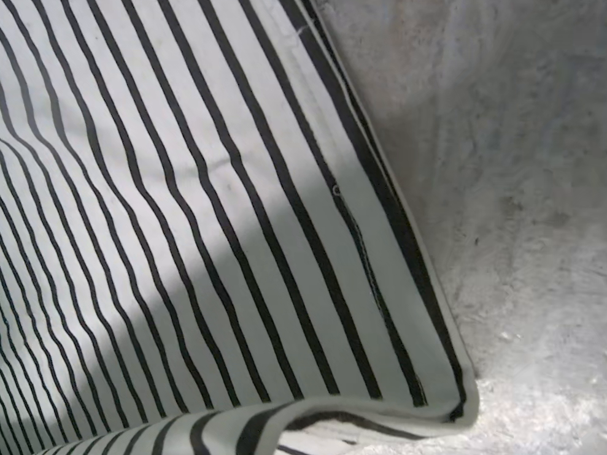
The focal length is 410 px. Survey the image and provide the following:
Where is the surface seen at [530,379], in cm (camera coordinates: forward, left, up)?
(15.0, -7.7, -4.9)

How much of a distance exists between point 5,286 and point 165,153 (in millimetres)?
185

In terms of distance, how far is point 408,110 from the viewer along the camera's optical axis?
0.506ft

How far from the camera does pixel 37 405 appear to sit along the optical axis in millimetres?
282

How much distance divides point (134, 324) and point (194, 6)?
0.516 ft

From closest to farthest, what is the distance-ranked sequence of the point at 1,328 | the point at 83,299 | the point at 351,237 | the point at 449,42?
the point at 449,42 < the point at 351,237 < the point at 83,299 < the point at 1,328

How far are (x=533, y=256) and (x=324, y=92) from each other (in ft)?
0.296

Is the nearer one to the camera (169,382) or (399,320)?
(399,320)

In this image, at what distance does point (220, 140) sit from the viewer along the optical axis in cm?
18.7

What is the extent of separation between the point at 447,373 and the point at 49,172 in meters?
0.238

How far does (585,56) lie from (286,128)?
0.316ft

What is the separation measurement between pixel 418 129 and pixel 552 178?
43mm

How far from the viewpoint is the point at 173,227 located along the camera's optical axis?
20.5 centimetres

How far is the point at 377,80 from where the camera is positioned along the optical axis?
0.515 feet

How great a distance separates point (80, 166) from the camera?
0.226 metres

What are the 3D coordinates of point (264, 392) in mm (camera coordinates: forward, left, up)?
(196, 19, -75)

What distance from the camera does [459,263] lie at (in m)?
0.154

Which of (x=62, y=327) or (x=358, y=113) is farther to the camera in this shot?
(x=62, y=327)

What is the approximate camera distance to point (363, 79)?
6.25 inches

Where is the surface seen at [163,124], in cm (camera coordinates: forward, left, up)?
(19.8, 6.8, 4.7)

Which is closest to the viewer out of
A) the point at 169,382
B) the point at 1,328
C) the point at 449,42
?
the point at 449,42

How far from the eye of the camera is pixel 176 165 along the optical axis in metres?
0.198

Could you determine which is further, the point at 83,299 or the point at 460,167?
the point at 83,299
